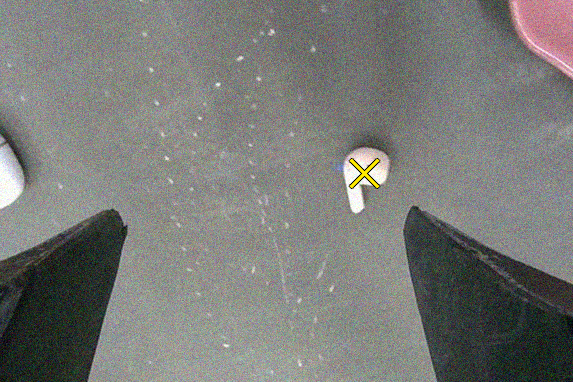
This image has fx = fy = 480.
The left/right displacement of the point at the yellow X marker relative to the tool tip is 1.6 inches to the right.
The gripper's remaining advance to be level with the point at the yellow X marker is 1.4 inches.
